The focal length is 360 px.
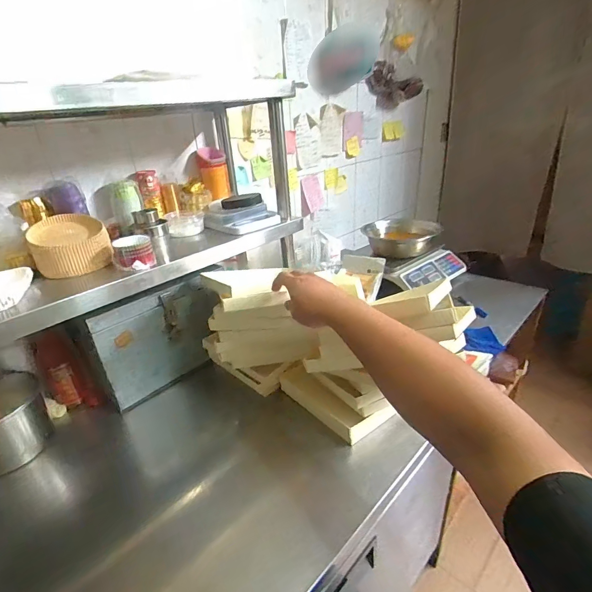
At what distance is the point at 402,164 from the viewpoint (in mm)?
1902

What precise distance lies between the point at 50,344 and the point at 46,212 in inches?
11.56

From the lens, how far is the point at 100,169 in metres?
0.886

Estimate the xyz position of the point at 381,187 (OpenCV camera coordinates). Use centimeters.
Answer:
(40.2, -51.3, 180.0)

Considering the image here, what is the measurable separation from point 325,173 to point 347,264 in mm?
480

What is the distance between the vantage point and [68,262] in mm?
706

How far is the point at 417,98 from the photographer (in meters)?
1.784

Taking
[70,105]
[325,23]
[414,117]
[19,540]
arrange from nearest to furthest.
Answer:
[19,540]
[70,105]
[325,23]
[414,117]

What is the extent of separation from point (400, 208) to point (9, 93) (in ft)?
5.518

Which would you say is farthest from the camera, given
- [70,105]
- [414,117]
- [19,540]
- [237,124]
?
[414,117]

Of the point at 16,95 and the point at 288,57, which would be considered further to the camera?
the point at 288,57

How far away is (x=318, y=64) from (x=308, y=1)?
0.554ft

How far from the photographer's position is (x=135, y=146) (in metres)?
0.936

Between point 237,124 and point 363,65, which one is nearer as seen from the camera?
point 237,124

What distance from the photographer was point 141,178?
35.86 inches

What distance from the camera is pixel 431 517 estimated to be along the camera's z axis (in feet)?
3.518

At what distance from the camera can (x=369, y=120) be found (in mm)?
1594

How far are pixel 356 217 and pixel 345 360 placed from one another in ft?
3.921

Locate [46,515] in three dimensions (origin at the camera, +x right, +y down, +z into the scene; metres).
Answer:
(-0.549, 0.484, 0.741)

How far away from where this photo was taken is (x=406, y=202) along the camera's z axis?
1.993 metres

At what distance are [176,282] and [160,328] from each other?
113mm

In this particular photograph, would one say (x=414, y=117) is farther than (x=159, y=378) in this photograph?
Yes

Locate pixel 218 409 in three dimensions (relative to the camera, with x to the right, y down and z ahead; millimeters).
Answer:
(-219, 318, 988)
